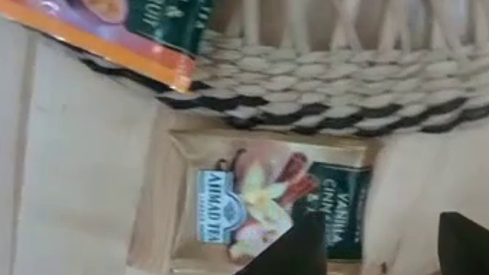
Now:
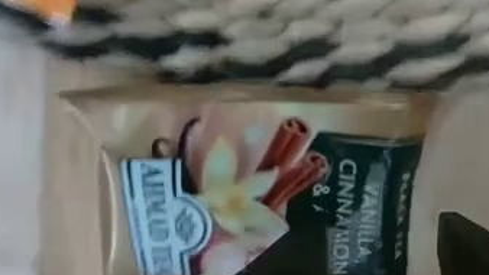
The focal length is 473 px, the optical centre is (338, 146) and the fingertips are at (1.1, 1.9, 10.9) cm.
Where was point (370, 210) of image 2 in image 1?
[342, 210]
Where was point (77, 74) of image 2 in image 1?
[176, 118]
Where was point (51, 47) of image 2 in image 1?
[165, 101]
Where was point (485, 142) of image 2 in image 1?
[412, 168]
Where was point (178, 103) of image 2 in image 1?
[234, 139]
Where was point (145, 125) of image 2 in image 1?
[214, 151]
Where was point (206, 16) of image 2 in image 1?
[255, 88]
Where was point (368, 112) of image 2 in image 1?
[341, 151]
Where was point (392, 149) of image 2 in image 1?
[355, 173]
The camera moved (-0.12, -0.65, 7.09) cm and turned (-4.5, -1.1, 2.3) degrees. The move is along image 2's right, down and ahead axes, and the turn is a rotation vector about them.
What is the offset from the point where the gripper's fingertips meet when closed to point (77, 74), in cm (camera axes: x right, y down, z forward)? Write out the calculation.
Same point in image 1: (176, 118)
Lens distortion: small
With the camera's turn undone = (176, 118) rotated by (4.5, 1.1, -2.3) degrees = (183, 87)
Shift in x = 183 − 77 = 106 px
Pixels from centre = 183 − 338 = -155 px
Depth = (focal length × move right − pixels from centre × move ahead) / shift = (473 × (-0.12) − (-155) × 7.09) / 106 = (-56.76 − (-1098.95)) / 106 = 1042.19 / 106 = 9.8 cm
Right of the camera = (x − centre x) × depth / focal length = (77 − 338) × 9.8 / 473 = -5.4 cm
Down from the camera = (y − centre y) × depth / focal length = (74 − 146) × 9.8 / 473 = -1.5 cm
From the fingertips = (right, down, depth) − fingertips = (-5.4, -1.5, 9.8) − (1.1, 1.9, 10.9) = (-6.5, -3.4, -1.1) cm
Would closing now pinch that exact spot? no
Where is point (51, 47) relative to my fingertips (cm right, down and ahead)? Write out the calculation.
Same point in image 1: (165, 101)
Lens distortion: small
With the camera's turn undone = (165, 101) rotated by (4.5, 1.1, -2.3) degrees = (171, 70)
Shift in x = 171 − 51 = 120 px
Pixels from centre = 171 − 338 = -167 px
Depth = (focal length × move right − pixels from centre × move ahead) / shift = (473 × (-0.12) − (-167) × 7.09) / 120 = (-56.76 − (-1184.03)) / 120 = 1127.27 / 120 = 9.4 cm
Right of the camera = (x − centre x) × depth / focal length = (51 − 338) × 9.4 / 473 = -5.7 cm
Down from the camera = (y − centre y) × depth / focal length = (47 − 146) × 9.4 / 473 = -2.0 cm
From the fingertips = (right, down, depth) − fingertips = (-5.7, -2.0, 9.4) − (1.1, 1.9, 10.9) = (-6.8, -3.9, -1.5) cm
Would closing now pinch that exact spot? no
